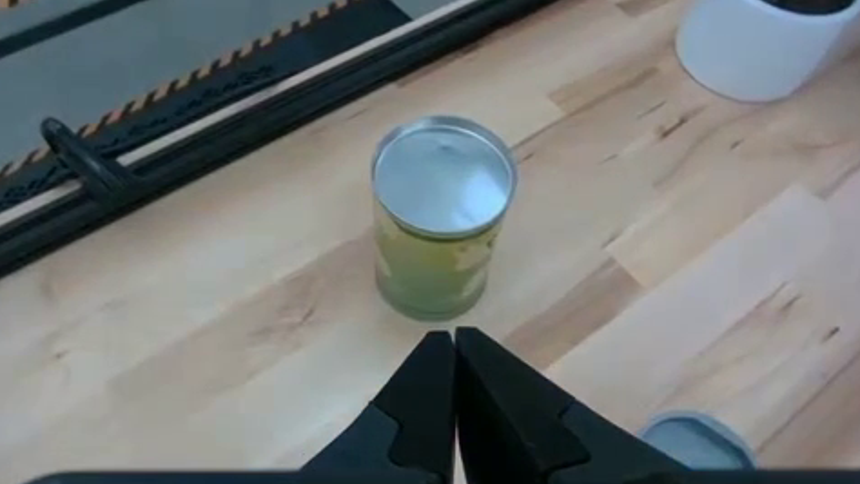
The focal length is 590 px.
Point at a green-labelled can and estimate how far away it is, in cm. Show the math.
Pixel: (445, 165)
Opposite edges: (376, 218), (501, 218)
Span in pixels = 501 - 376 = 125 px
Actual span ~ 5.7 cm
Depth = focal length * actual span / span in pixels = 590 * 5.7 / 125 = 26.9 cm
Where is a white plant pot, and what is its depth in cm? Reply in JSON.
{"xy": [755, 48], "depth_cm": 39.7}
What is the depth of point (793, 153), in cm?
41.0
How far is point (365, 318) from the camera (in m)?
0.343
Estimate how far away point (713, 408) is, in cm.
32.1
